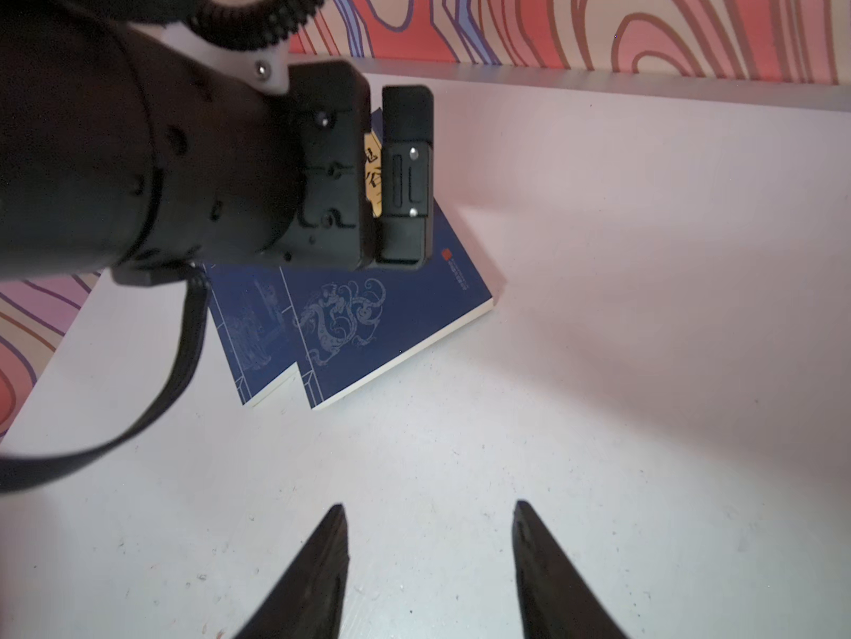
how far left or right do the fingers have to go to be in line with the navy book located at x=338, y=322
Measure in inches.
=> left: 2.6 inches
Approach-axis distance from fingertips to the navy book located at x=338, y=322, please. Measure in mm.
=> 151 millimeters
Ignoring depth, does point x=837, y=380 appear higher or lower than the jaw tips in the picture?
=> higher
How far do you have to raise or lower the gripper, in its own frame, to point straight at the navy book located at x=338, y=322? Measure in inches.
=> down: 0.9 inches
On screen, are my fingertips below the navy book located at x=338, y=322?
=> yes
